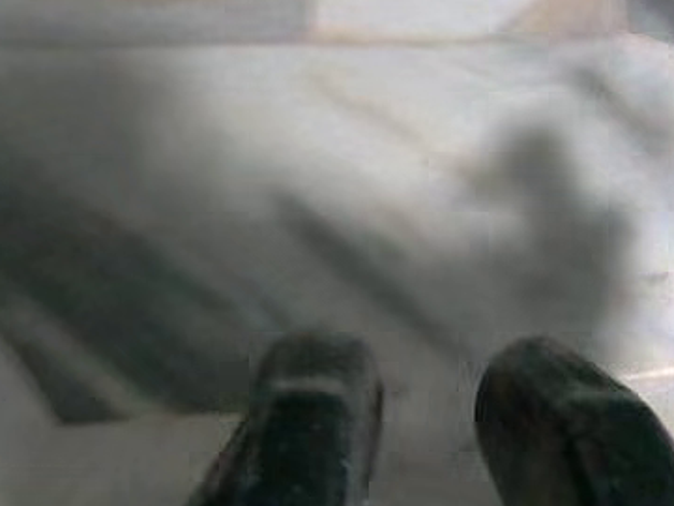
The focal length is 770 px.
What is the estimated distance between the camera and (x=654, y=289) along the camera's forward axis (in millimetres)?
678

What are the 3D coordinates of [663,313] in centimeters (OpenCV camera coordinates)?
(29.8, 5.6, 67.6)

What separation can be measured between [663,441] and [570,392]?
0.011 meters

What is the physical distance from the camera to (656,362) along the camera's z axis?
667 millimetres

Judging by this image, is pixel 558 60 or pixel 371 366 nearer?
pixel 371 366

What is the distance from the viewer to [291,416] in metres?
0.068

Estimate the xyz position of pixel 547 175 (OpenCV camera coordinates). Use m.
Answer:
(0.190, -0.069, 0.680)

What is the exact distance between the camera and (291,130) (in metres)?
0.659

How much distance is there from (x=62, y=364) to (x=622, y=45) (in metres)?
0.571

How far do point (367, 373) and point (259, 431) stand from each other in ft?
0.069

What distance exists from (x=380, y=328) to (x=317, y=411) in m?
0.577

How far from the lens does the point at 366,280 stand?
2.124 ft

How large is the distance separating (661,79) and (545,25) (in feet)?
0.408

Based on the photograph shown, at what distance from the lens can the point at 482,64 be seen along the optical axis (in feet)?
2.256

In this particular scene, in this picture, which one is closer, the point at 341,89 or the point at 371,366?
the point at 371,366

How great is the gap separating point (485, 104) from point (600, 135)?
0.112 metres

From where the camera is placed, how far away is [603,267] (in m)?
0.674

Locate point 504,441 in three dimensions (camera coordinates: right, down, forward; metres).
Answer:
(0.020, 0.023, 0.089)

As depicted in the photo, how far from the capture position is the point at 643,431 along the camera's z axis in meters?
0.067

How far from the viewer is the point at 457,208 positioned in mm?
665
